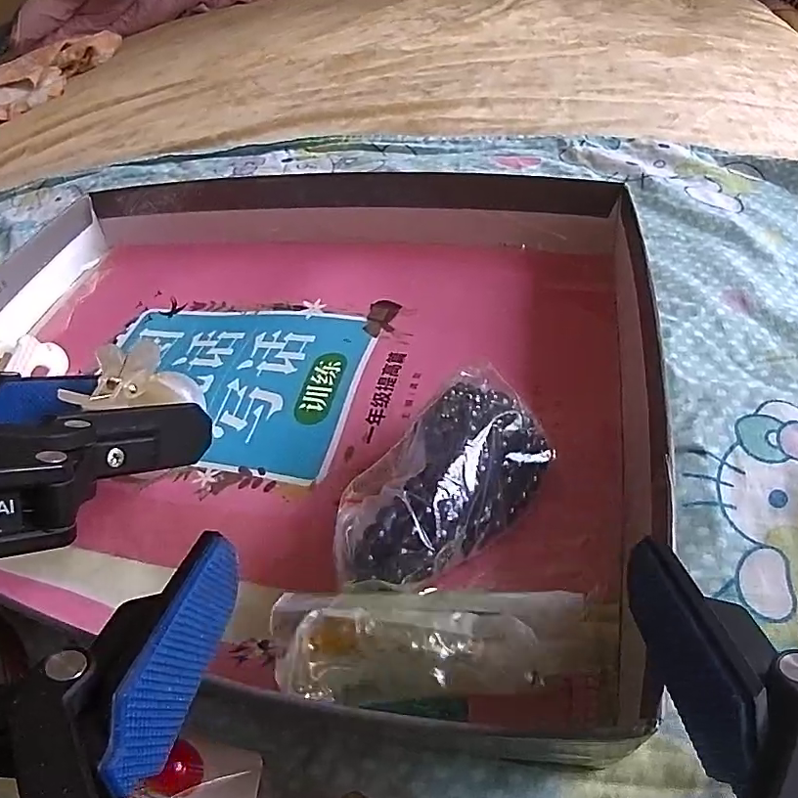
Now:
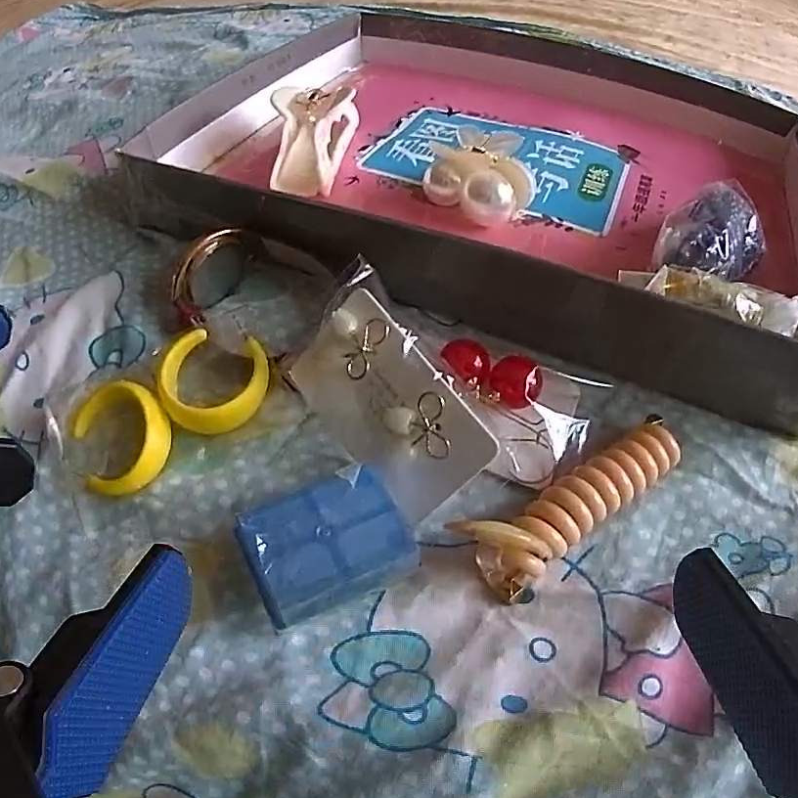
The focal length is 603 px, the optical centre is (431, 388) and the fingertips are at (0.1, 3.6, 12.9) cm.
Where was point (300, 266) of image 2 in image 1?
out of view
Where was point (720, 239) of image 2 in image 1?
[437, 500]
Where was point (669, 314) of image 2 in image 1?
[312, 713]
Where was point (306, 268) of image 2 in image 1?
out of view
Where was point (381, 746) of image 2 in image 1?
out of view
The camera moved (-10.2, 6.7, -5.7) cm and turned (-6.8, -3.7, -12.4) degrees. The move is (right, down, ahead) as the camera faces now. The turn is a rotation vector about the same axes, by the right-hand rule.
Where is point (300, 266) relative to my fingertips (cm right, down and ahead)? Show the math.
Match in image 1: out of view, so can't triangulate
Estimated depth ≈ 22.4 cm
Right of the camera ≈ -5.0 cm
Down from the camera ≈ -4.7 cm
From the fingertips = (right, down, depth) − fingertips = (-5.0, -4.7, 22.4) − (0.1, 3.6, 12.9) = (-5.1, -8.3, 9.5) cm
Would the fingertips close on that exact spot? no
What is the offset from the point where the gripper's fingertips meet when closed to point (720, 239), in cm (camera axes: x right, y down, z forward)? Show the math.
Match in image 1: (437, 500)
Lens distortion: too large to triangulate
Estimated depth ≈ 19.8 cm
Right of the camera ≈ 10.6 cm
Down from the camera ≈ -5.5 cm
From the fingertips = (right, down, depth) − fingertips = (10.6, -5.5, 19.8) − (0.1, 3.6, 12.9) = (10.5, -9.1, 6.9) cm
Would the fingertips close on that exact spot? no
